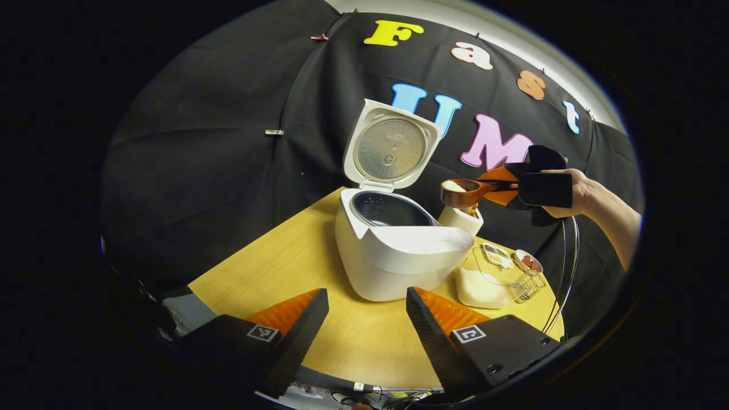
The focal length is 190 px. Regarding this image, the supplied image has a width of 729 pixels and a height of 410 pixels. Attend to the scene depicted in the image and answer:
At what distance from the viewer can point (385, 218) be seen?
529mm

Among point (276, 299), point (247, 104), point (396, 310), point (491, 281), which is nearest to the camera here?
point (276, 299)

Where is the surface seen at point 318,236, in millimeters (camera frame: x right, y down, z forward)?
(-129, 84, 471)

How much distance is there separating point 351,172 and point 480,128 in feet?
2.172

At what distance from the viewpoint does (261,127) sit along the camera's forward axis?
25.33 inches

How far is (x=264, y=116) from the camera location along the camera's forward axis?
62.3 cm

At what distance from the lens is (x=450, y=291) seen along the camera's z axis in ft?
1.303

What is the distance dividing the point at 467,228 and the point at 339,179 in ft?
2.013

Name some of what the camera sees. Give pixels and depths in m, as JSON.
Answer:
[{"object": "white rice cooker", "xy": [392, 251], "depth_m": 0.237}, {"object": "white chopstick holder", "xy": [460, 218], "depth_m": 0.523}]

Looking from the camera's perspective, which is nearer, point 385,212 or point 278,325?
point 278,325

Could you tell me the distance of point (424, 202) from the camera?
2.694 ft

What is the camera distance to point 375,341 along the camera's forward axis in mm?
236

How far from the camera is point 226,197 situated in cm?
63.2

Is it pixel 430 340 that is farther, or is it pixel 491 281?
pixel 491 281

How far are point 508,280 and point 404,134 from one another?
663 mm

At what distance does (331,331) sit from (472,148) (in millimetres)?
878

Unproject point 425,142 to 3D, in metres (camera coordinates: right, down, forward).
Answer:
(0.157, -0.201, 0.439)

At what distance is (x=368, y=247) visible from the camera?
263mm
